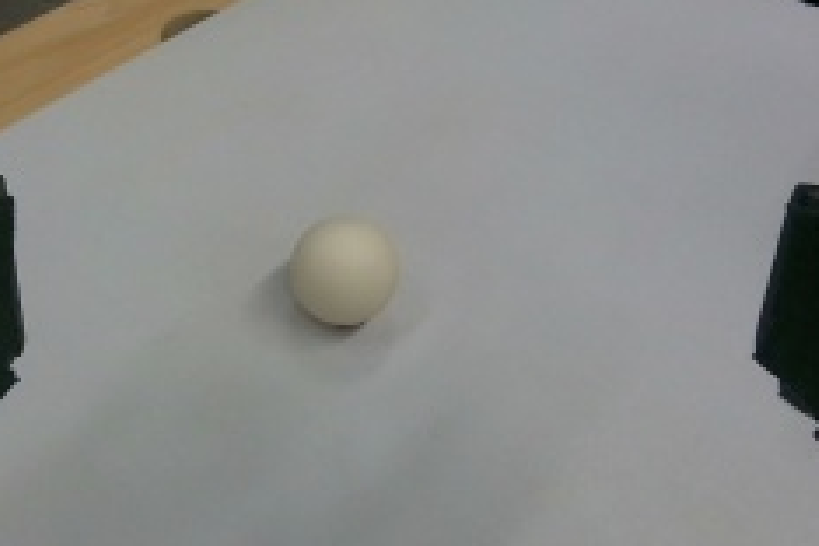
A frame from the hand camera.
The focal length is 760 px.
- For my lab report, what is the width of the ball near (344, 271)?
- Maybe 40 mm.
